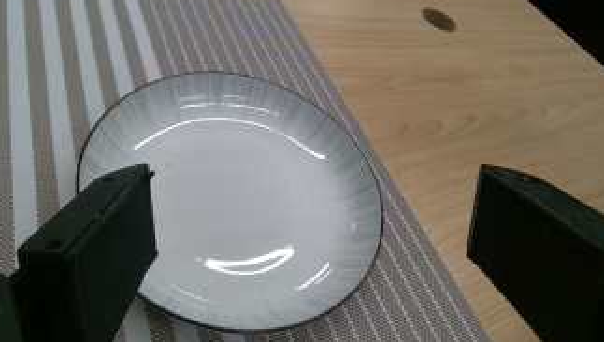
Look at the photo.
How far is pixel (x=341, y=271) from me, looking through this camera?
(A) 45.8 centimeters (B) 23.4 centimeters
B
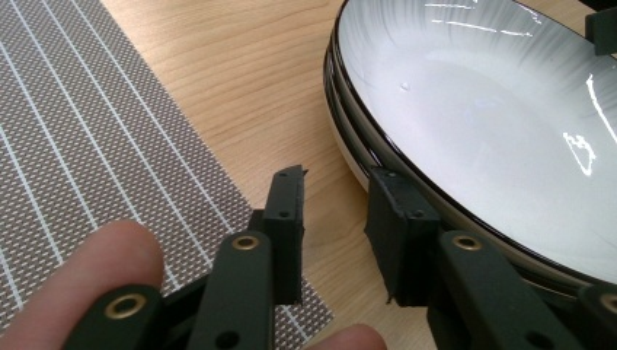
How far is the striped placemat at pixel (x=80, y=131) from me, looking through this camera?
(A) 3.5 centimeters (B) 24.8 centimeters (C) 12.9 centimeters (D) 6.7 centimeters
C
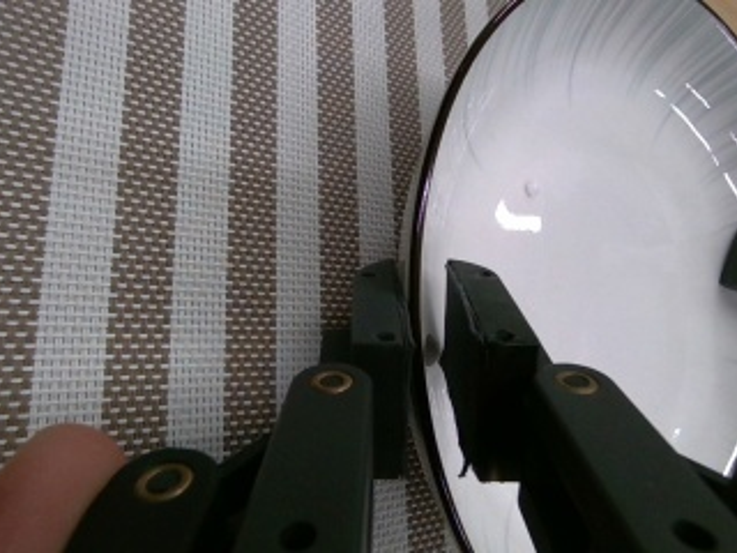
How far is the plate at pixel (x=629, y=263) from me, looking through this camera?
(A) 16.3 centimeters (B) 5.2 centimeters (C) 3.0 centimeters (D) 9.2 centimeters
A
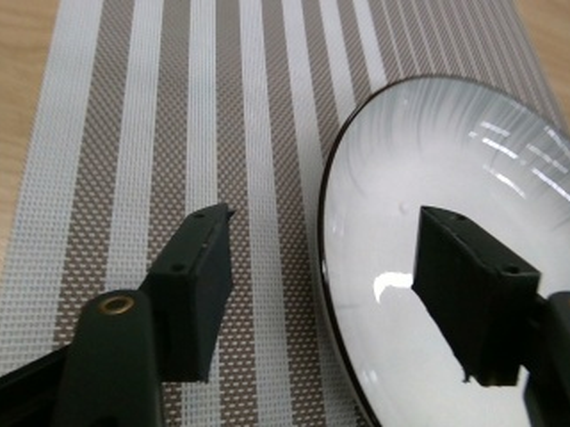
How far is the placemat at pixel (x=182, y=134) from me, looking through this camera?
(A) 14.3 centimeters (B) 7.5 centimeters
A
